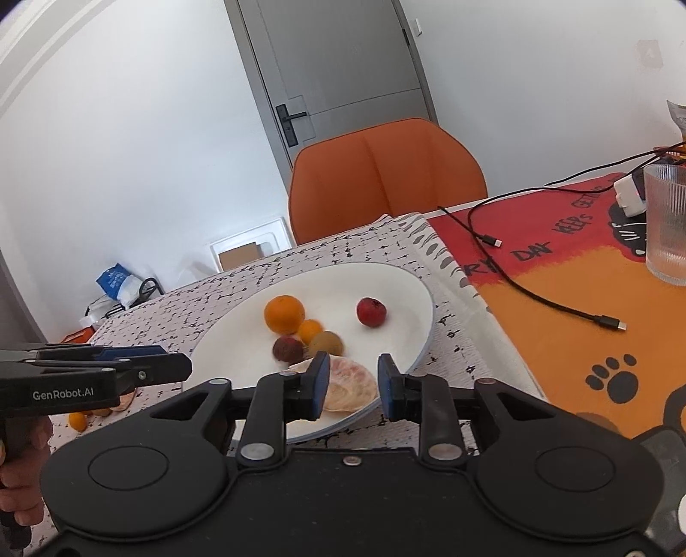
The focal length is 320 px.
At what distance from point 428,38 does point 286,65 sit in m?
0.727

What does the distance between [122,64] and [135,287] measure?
1412 mm

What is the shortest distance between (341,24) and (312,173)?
4.010 feet

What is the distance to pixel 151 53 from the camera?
1.193 meters

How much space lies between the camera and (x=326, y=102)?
57.46 inches

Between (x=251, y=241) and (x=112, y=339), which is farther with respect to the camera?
(x=251, y=241)

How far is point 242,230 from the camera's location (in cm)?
172.8

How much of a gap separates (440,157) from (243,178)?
1217 millimetres

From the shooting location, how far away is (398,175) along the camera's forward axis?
76.5 centimetres

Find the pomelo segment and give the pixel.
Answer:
(350, 381)

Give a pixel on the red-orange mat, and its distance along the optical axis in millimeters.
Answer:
(557, 274), 268 millimeters

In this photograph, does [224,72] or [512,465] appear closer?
[512,465]

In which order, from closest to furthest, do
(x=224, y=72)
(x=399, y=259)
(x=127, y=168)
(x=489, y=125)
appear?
(x=399, y=259), (x=489, y=125), (x=224, y=72), (x=127, y=168)

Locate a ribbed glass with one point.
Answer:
(667, 222)

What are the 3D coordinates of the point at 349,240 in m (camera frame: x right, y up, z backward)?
(-0.003, 0.065, -0.481)

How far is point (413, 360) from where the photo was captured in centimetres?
17.6

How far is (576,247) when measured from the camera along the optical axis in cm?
29.7

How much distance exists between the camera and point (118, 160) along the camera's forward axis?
1449mm

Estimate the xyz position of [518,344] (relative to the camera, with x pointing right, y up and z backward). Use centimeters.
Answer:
(12.4, -4.6, -21.4)

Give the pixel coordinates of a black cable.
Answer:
(557, 306)

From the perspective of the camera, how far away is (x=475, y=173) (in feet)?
2.282
